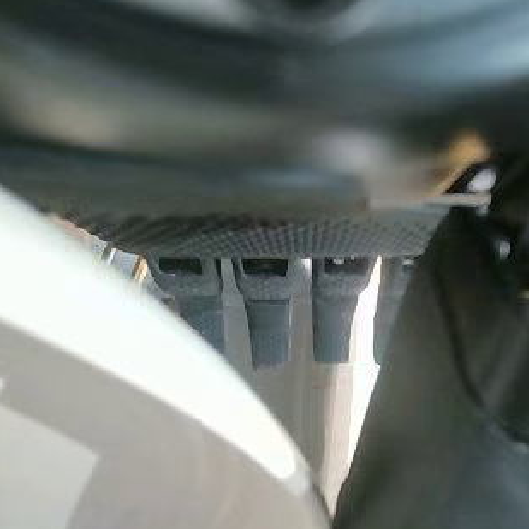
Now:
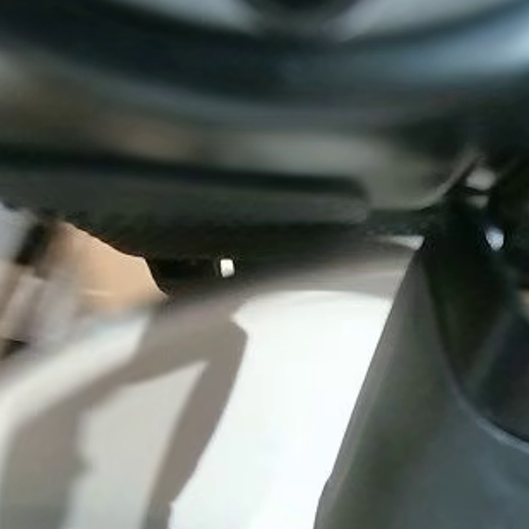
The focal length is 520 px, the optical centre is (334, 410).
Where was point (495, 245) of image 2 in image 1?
on the gripper
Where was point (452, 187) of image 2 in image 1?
on the gripper
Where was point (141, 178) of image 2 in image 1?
on the gripper
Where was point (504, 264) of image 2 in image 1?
on the gripper
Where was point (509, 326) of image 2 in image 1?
on the gripper
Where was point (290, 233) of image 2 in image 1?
on the gripper
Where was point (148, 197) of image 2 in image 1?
on the gripper
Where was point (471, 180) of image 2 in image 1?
on the gripper
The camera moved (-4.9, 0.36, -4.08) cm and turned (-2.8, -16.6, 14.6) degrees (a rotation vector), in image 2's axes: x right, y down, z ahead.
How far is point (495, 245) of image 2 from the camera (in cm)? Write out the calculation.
Match in image 1: it moves with the camera, so can't triangulate
Estimated depth ~ 5.1 cm
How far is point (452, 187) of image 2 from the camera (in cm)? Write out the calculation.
Match in image 1: it moves with the camera, so can't triangulate
Estimated depth ~ 5.3 cm
